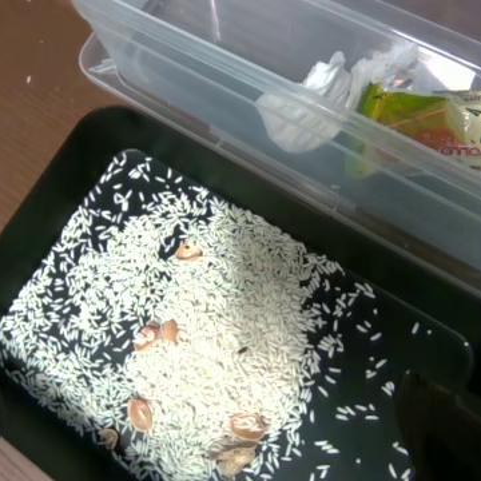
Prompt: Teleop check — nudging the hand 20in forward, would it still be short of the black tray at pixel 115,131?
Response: no

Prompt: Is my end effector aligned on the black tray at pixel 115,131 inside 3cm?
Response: no

